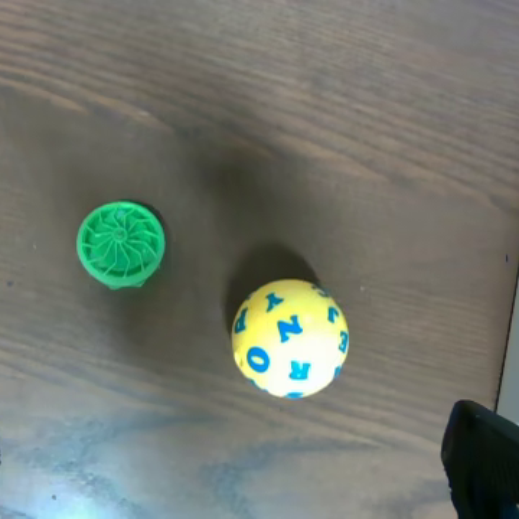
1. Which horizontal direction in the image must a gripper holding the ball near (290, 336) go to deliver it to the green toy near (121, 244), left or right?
Left
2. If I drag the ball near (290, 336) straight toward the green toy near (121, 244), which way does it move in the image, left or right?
Left
